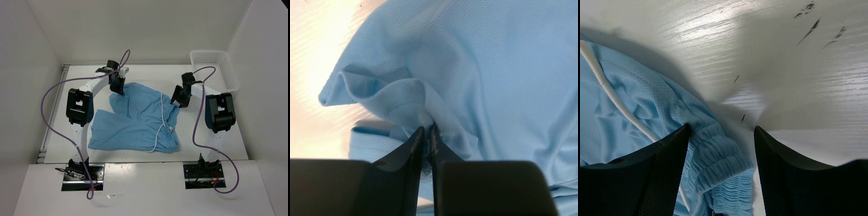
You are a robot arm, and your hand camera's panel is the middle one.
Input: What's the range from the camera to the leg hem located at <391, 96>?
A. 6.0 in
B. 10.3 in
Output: A
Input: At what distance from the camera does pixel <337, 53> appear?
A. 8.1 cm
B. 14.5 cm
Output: B
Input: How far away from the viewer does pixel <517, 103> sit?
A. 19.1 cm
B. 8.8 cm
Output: A
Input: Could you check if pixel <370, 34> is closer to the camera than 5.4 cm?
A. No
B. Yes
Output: A
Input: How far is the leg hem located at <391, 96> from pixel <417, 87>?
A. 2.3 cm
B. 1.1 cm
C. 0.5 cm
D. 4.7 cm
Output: A
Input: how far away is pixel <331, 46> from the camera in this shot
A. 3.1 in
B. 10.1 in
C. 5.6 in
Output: C
